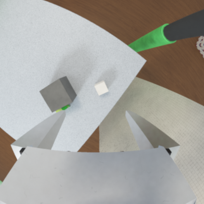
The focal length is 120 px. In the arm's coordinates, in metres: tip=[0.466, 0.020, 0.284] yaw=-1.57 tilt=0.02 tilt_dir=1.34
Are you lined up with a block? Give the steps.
Block: at (101, 87)
Where the gripper would land: (97, 82)
Offset right in the image ~ 0.017 m
Offset up in the image ~ -0.016 m
Image right, in the arm's axes = (cos(yaw), sin(yaw)) = (cos(-1.57), sin(-1.57)) = (0.001, -1.000)
Image up, in the arm's axes = (-sin(yaw), cos(yaw)) = (1.000, 0.001)
Move = offset right * image right + offset up * image up = 0.017 * (0.001, -1.000) + (-0.016) * (1.000, 0.001) = (-0.016, -0.017) m
New position = tip + move = (0.466, 0.020) + (-0.016, -0.017) = (0.450, 0.003) m
Distance to move = sqrt((-0.016)**2 + (-0.017)**2) = 0.023 m
Lined up (within 0.02 m)? 0.023 >= 0.02, so no
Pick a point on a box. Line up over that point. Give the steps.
Box: at (58, 93)
Where the gripper would land: (97, 82)
Offset right in the image ~ -0.131 m
Offset up in the image ~ -0.028 m
Image right, in the arm's axes = (cos(yaw), sin(yaw)) = (cos(-1.57), sin(-1.57)) = (0.001, -1.000)
Image up, in the arm's axes = (-sin(yaw), cos(yaw)) = (1.000, 0.001)
Move = offset right * image right + offset up * image up = -0.131 * (0.001, -1.000) + (-0.028) * (1.000, 0.001) = (-0.028, 0.131) m
New position = tip + move = (0.466, 0.020) + (-0.028, 0.131) = (0.438, 0.151) m
Distance to move = sqrt((-0.028)**2 + 0.131**2) = 0.134 m
Already lined up (within 0.02 m)? 0.134 >= 0.02, so no
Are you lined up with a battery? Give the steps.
Battery: at (63, 108)
Where the gripper would land: (97, 82)
Offset right in the image ~ -0.139 m
Offset up in the image ~ -0.108 m
Image right, in the arm's axes = (cos(yaw), sin(yaw)) = (cos(-1.57), sin(-1.57)) = (0.001, -1.000)
Image up, in the arm's axes = (-sin(yaw), cos(yaw)) = (1.000, 0.001)
Move = offset right * image right + offset up * image up = -0.139 * (0.001, -1.000) + (-0.108) * (1.000, 0.001) = (-0.108, 0.139) m
New position = tip + move = (0.466, 0.020) + (-0.108, 0.139) = (0.358, 0.159) m
Distance to move = sqrt((-0.108)**2 + 0.139**2) = 0.176 m
Lined up (within 0.02 m)? 0.176 >= 0.02, so no
